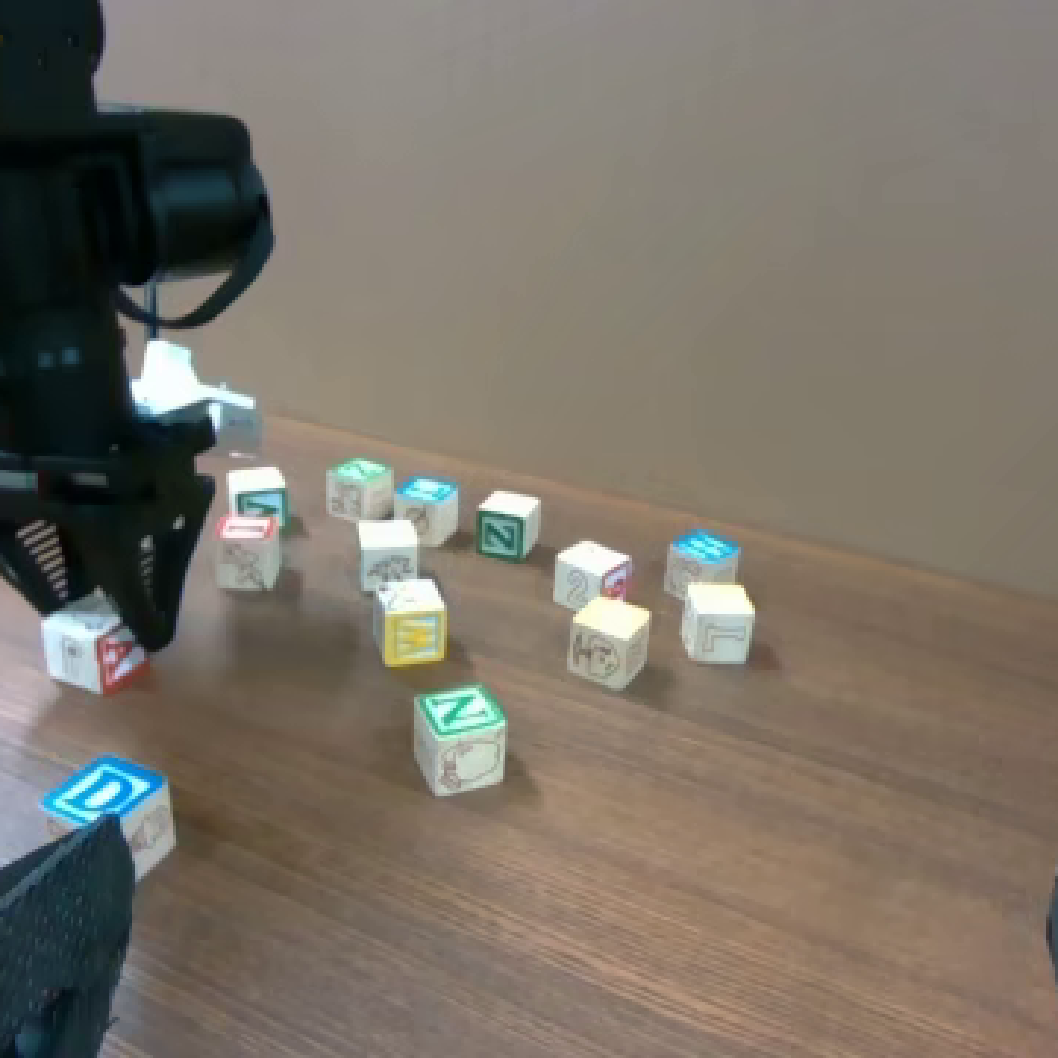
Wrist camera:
In terms of distance to the camera, which is greater: the aeroplane cube at (116, 789) or the pale cube at (409, 603)? Answer: pale cube
How distant is the aeroplane cube at (116, 789) from the pale cube at (409, 603), in millimetres? A rough figure will do. Digits only. Answer: 161
teleop here, will the pale block at (612, 627) fit between the pads at 20 mm open? Answer: No.
What depth would a depth sensor at the camera report for the pale block at (612, 627), in millimetres? A rough figure will do. Digits only. Answer: 454
